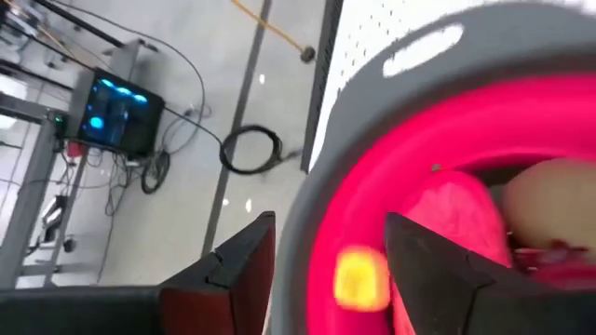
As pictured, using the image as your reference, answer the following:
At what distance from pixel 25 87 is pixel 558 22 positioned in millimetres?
3545

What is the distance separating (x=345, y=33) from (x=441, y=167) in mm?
156

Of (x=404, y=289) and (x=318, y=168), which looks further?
(x=318, y=168)

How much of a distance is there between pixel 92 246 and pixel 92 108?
3.777 ft

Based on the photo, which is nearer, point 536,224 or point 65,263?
point 536,224

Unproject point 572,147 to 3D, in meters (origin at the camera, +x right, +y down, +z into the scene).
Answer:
(0.116, -0.010, 0.127)

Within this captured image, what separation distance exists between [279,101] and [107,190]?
5.854ft

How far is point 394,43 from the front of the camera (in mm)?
133

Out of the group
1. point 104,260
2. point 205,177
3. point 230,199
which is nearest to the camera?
point 230,199

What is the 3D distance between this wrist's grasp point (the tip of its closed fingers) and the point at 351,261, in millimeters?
42

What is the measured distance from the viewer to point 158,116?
7.609 feet

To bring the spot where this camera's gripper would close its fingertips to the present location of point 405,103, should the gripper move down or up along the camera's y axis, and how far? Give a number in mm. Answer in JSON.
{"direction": "up", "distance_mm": 48}

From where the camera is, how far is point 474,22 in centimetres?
11.7

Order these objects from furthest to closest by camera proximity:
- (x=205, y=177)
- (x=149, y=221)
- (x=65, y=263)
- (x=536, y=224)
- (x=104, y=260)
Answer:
1. (x=65, y=263)
2. (x=104, y=260)
3. (x=149, y=221)
4. (x=205, y=177)
5. (x=536, y=224)

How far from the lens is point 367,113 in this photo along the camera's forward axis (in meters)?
0.132

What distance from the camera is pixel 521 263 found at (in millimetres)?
114

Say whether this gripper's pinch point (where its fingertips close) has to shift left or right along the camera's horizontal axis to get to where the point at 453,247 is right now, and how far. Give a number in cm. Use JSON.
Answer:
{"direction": "right", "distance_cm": 2.9}

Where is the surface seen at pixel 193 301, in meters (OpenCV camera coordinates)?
(-0.016, 0.019, 0.044)

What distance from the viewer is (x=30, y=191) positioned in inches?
87.31

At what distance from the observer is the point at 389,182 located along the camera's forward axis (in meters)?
0.148

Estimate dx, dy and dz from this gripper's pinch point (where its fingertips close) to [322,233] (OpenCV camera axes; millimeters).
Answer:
(1, 11, 38)

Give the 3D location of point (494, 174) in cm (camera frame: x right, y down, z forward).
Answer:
(9.9, 0.2, 15.2)

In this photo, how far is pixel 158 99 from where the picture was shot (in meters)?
2.307

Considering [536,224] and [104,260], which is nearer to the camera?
[536,224]

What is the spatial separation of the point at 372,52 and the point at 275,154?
1.324 m

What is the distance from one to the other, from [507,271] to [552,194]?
0.082m

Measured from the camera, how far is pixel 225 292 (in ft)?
0.188
